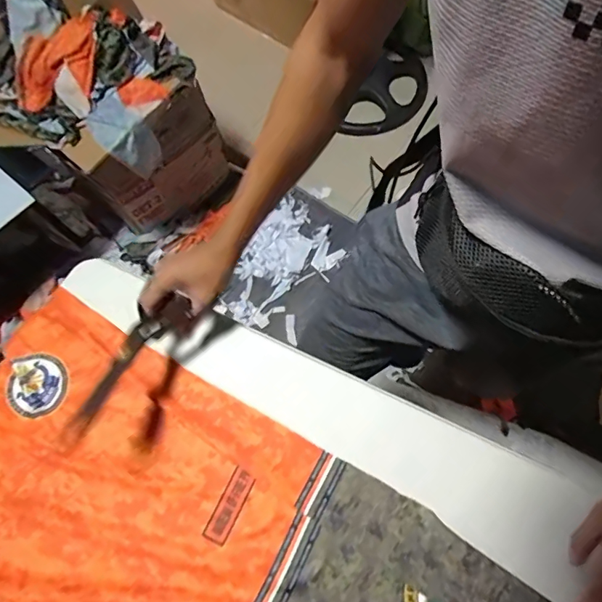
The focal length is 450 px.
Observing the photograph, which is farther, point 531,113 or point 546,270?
point 546,270

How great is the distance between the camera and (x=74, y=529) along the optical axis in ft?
1.766

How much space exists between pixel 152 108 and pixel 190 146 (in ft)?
1.034

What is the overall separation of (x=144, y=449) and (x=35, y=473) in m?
0.124

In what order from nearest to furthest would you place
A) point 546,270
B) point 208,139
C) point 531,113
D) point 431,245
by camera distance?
point 531,113 < point 546,270 < point 431,245 < point 208,139

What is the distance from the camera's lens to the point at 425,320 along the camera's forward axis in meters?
0.540

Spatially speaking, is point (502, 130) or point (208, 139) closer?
point (502, 130)

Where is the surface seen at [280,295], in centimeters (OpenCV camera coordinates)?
(-5.7, -1.6, 142.3)

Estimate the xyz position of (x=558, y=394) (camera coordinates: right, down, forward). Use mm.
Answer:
(778, 282, 1302)

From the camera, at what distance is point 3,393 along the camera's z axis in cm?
60.5

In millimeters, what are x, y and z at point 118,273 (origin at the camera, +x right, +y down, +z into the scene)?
(-269, -42, 706)

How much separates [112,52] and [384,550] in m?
1.120

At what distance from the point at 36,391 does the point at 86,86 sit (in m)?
0.758

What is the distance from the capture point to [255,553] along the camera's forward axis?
0.516 meters

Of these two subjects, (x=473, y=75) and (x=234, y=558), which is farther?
(x=234, y=558)

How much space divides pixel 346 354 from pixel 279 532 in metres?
0.234

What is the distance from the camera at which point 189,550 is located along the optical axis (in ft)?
1.708

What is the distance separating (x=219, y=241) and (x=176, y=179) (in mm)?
967

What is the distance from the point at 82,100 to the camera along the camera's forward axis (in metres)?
1.062

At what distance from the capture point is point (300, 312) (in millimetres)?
1413

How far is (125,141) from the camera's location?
1053mm

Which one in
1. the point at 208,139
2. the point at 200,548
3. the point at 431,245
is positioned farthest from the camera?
the point at 208,139

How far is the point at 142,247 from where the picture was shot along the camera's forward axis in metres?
1.476
